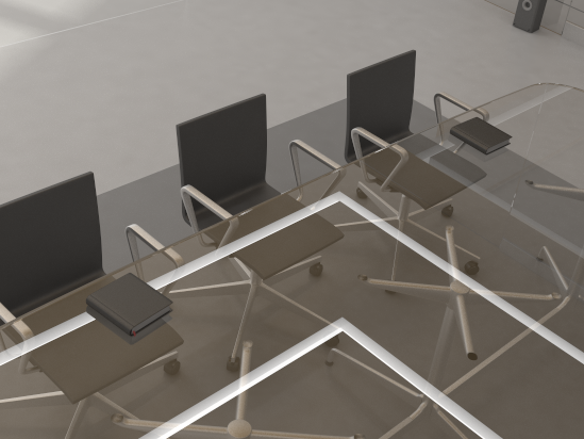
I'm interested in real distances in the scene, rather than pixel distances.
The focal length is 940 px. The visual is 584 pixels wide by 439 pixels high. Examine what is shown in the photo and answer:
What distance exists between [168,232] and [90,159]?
2.24 ft

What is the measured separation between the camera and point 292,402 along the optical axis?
96.5 inches

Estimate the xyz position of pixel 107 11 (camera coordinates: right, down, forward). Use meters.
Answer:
(-1.12, -1.27, 5.77)

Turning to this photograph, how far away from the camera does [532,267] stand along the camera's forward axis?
9.90ft

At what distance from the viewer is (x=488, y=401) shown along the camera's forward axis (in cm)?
252

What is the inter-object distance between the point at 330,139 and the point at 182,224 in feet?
3.58

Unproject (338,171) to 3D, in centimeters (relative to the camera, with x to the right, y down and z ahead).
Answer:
(17, -17, 336)

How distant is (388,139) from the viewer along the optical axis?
13.6 ft

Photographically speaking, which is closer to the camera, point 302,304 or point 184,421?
point 184,421

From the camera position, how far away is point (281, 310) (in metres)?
2.73

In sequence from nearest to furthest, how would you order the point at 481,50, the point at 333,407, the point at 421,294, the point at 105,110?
1. the point at 333,407
2. the point at 421,294
3. the point at 105,110
4. the point at 481,50

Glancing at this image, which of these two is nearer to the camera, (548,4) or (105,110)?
(105,110)

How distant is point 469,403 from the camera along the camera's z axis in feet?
8.24

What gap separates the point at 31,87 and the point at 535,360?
334 centimetres

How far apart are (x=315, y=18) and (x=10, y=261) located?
143 inches

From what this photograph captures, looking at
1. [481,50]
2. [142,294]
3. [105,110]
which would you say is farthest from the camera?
[481,50]

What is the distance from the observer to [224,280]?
9.24 ft

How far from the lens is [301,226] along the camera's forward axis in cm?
307

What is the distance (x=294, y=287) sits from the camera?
2823 millimetres

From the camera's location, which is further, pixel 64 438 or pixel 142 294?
pixel 142 294

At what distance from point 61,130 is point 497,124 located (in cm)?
220

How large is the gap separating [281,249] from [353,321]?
0.37 m

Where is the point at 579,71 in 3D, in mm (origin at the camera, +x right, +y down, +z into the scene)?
(1815, -931, 5912)
